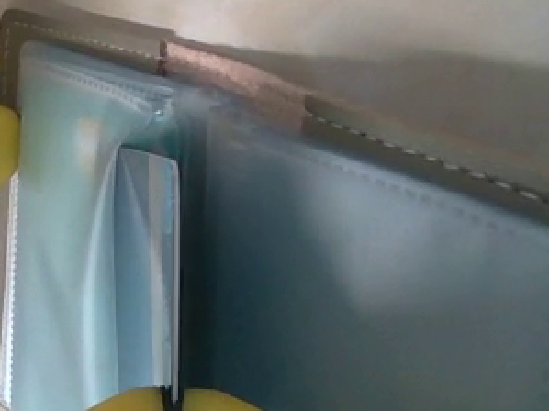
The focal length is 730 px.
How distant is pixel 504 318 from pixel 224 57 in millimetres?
62

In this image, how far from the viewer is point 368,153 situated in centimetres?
10.1

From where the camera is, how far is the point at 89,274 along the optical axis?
138 mm

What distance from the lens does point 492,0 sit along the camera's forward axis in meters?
0.088

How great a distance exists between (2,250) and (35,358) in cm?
4.1

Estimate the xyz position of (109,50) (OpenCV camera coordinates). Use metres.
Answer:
(-0.034, -0.032, 0.146)

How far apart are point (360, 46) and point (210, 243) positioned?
0.127 ft

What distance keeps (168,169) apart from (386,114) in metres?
0.037

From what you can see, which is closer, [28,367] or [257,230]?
[257,230]

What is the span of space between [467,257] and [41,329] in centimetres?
10.0

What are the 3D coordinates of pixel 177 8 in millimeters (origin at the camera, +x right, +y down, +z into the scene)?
(-18, -36, 128)

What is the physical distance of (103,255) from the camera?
0.134 m

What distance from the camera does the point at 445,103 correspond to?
95 millimetres

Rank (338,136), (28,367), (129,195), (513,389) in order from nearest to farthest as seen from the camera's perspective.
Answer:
(513,389), (338,136), (129,195), (28,367)

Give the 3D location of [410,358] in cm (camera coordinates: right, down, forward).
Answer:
(1.6, 1.9, 9.4)

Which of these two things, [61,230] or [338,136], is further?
[61,230]

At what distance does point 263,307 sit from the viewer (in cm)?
10.9

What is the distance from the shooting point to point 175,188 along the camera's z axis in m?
0.115

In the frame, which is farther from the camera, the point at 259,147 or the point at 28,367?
the point at 28,367

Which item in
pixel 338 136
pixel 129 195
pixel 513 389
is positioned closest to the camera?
pixel 513 389

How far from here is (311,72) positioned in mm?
109

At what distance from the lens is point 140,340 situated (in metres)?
0.125

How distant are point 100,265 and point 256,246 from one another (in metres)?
0.040
